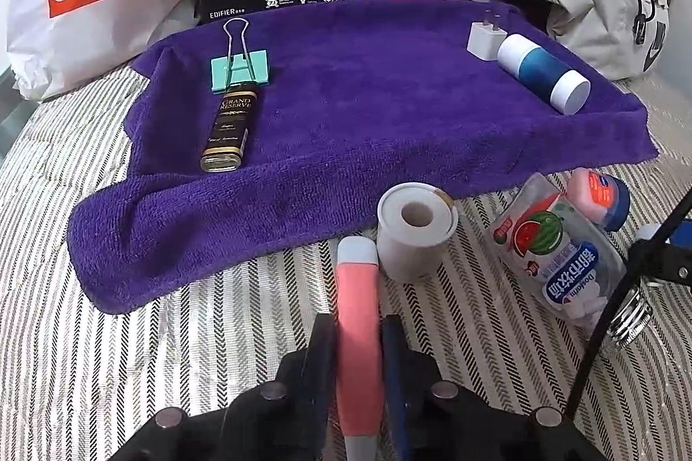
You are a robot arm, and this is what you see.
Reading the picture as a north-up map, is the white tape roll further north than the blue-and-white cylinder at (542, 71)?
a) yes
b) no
b
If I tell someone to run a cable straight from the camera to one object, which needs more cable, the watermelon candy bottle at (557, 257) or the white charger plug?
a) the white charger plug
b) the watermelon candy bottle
a
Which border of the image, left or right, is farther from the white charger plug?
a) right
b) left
b
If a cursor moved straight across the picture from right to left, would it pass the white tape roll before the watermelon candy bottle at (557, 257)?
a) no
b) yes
a
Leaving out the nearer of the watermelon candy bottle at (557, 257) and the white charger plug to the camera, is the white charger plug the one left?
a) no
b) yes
b
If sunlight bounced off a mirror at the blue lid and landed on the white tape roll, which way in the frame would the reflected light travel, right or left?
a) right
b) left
b
